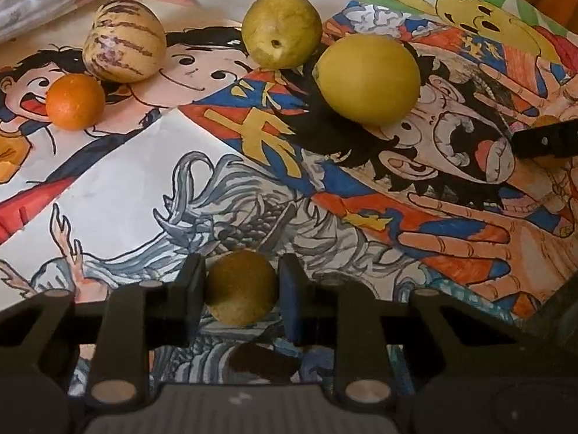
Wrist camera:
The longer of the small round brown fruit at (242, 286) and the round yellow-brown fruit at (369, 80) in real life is the round yellow-brown fruit.
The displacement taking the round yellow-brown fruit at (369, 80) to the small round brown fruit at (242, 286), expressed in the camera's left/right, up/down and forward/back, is 7.1 centimeters left, 8.6 centimeters down and 9.3 centimeters back.
